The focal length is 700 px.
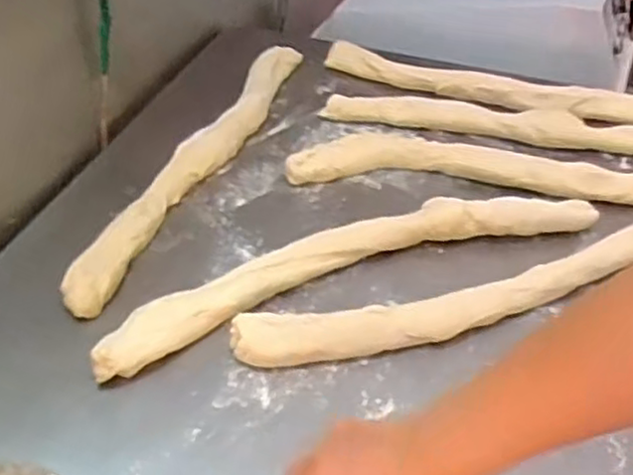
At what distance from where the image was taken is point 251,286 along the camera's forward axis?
722mm

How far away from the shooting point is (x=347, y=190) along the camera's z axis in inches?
34.71

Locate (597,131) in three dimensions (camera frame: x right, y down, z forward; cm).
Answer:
(37.9, -14.3, 92.7)

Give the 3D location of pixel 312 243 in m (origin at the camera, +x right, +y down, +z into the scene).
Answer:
(-0.004, 0.007, 0.762)

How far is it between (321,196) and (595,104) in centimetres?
41.8

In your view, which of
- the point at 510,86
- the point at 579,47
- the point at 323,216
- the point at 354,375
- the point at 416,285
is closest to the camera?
the point at 354,375

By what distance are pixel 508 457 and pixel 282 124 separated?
2.163 ft

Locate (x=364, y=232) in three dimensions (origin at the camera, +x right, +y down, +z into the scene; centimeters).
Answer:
(5.3, -0.6, 78.0)

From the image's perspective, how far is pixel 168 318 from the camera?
0.68 metres

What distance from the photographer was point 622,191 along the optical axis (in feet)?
2.75

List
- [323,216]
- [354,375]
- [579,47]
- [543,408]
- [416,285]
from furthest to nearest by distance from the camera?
[579,47] > [323,216] > [416,285] > [354,375] > [543,408]

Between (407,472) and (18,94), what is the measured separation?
689 mm

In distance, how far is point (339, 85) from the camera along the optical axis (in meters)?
1.07

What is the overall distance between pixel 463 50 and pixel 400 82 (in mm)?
300

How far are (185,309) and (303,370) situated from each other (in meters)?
0.13

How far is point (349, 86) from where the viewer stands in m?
1.07

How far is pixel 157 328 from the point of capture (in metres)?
0.67

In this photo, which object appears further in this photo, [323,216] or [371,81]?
[371,81]

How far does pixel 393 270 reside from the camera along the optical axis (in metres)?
0.77

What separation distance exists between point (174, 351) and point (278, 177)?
0.959 feet

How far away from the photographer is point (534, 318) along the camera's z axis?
70.8 cm

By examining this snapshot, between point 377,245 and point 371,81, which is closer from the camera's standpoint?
point 377,245

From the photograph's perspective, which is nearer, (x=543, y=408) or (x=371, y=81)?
(x=543, y=408)
